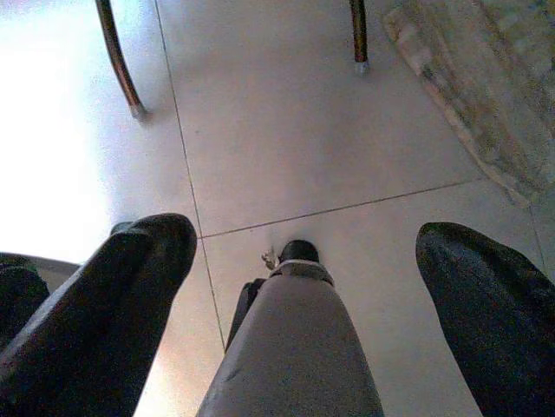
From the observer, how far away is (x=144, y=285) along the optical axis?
7.1 centimetres

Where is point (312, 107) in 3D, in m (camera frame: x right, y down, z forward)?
(0.062, -0.171, 0.615)

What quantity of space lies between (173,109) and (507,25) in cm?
60.5

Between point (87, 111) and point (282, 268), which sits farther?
point (87, 111)

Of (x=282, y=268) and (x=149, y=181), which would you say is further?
(x=149, y=181)

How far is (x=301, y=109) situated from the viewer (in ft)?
2.020

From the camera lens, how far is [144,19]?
0.625 meters

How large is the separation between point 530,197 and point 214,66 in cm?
60.3

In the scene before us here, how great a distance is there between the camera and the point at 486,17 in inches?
23.94

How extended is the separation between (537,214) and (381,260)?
0.287 m

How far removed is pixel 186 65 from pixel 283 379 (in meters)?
0.614

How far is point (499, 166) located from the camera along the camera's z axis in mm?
613

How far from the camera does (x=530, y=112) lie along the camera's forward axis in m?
0.612

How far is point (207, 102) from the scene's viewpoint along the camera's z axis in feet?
2.032

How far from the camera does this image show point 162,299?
3.31 inches

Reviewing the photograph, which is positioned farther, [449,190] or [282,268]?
[449,190]

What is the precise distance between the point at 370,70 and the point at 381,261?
337 millimetres

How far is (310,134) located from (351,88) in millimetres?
110

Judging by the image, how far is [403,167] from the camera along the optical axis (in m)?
0.616

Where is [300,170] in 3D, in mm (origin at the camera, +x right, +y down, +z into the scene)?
(40, -60, 616)

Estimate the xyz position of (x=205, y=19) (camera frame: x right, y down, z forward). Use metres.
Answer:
(-0.127, -0.328, 0.618)
